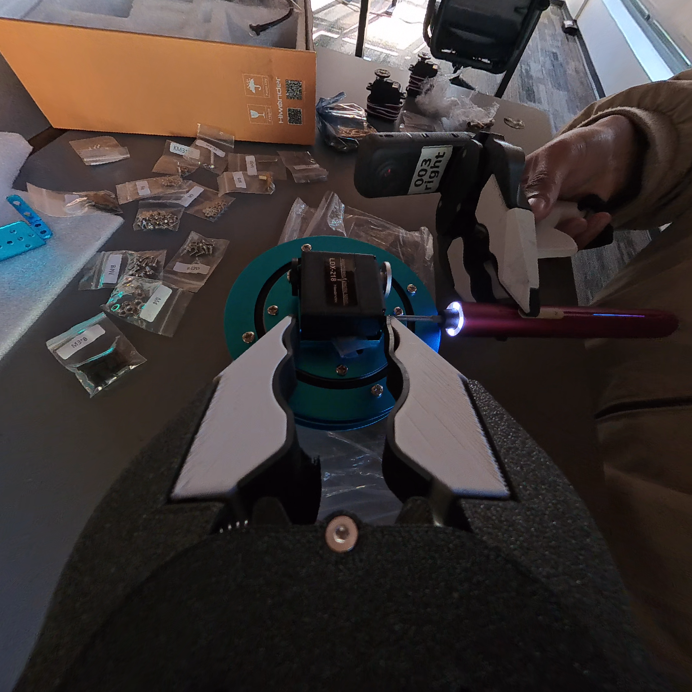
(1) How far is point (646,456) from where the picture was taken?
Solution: 8.0 in.
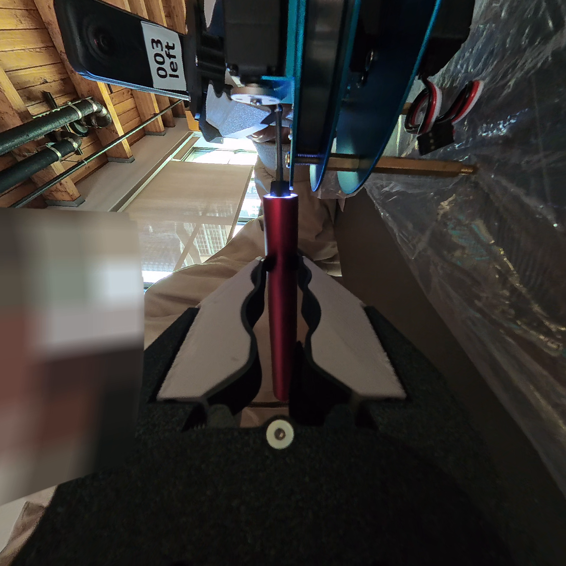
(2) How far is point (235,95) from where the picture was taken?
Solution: 3.9 in.
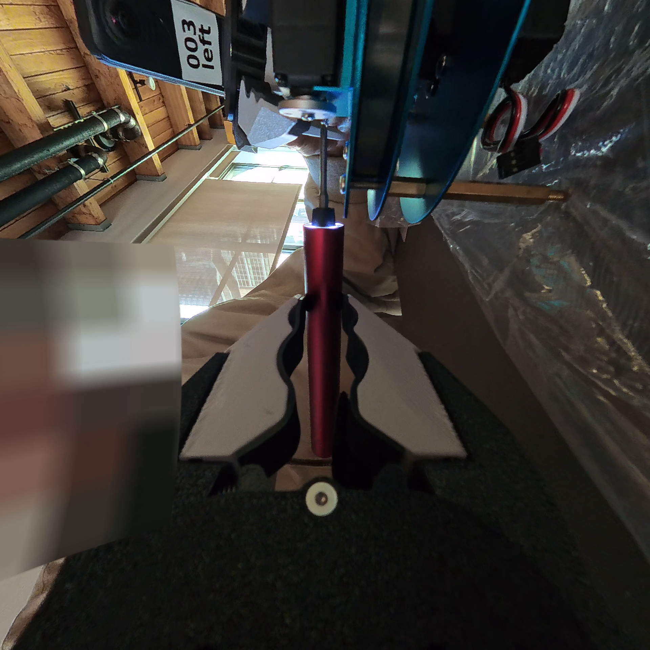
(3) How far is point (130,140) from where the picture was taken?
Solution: 115.9 in.
